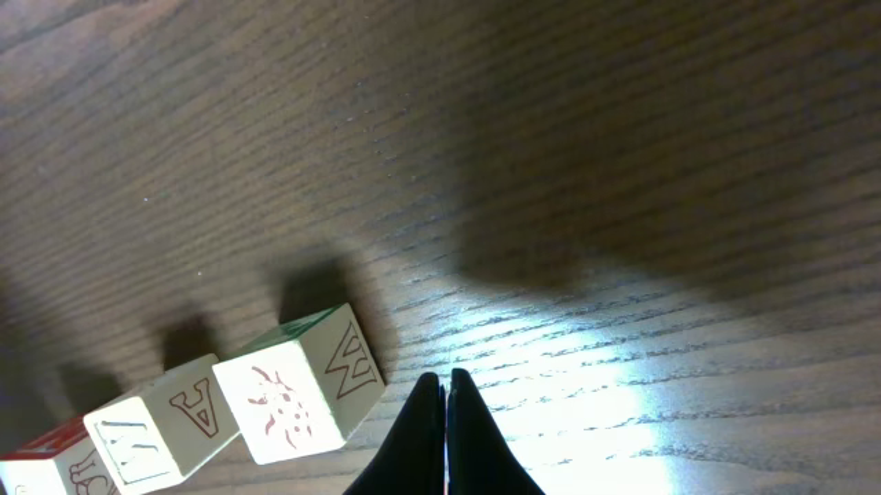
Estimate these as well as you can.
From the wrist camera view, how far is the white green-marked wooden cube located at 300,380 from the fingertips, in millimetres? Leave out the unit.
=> 36
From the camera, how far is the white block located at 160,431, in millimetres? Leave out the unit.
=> 129
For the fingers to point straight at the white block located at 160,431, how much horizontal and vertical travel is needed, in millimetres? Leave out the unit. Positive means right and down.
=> (-81, 32)
